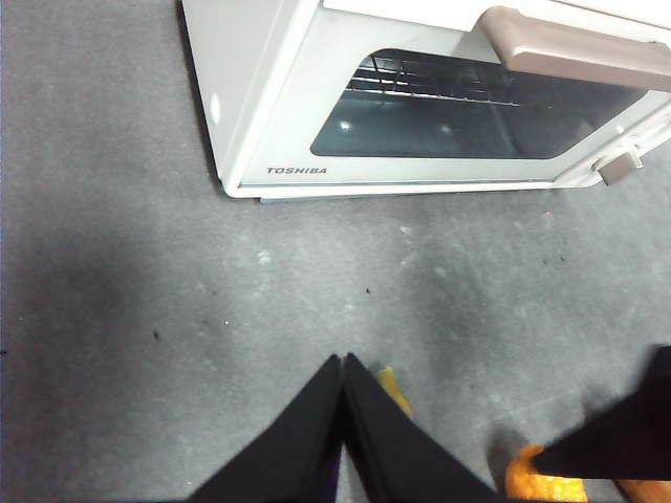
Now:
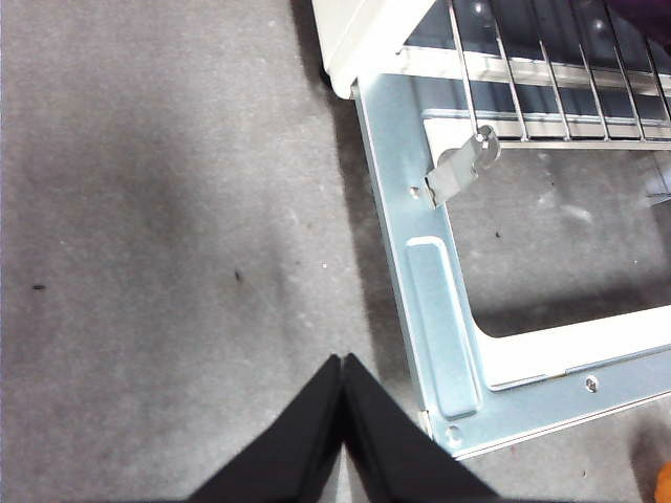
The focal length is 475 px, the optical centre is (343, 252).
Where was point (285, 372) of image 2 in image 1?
[194, 406]
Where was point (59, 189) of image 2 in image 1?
[18, 279]
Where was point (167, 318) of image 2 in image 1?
[100, 370]
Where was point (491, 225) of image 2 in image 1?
[362, 284]
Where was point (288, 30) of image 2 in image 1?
[197, 150]
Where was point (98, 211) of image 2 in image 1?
[47, 293]
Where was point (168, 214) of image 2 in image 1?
[101, 292]
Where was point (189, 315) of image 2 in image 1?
[117, 367]
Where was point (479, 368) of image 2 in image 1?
hidden
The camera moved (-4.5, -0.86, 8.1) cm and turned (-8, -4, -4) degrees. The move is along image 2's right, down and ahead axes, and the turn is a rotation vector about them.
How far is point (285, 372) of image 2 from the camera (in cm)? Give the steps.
In image 1: (194, 406)
Lens distortion: small
Corrected for the turn = (194, 406) rotated by (8, 4, 4) degrees = (226, 324)
Disparity in x = 226 - 285 = -59 px
Pixels from centre = 226 - 343 = -117 px
Depth = (focal length * move right - pixels from centre * move ahead) / disparity = (475 * (-4.5) - (-117) * 8.1) / (-59) = (-2137.5 - (-947.7)) / (-59) = -1189.8 / (-59) = 20.2 cm
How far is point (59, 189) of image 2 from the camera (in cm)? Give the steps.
In image 1: (18, 279)
Lens distortion: small
Corrected for the turn = (18, 279) rotated by (8, 4, 4) degrees = (64, 192)
Disparity in x = 64 - 59 = 5 px, too small to triangulate
Estimated depth ≈ 19.3 cm
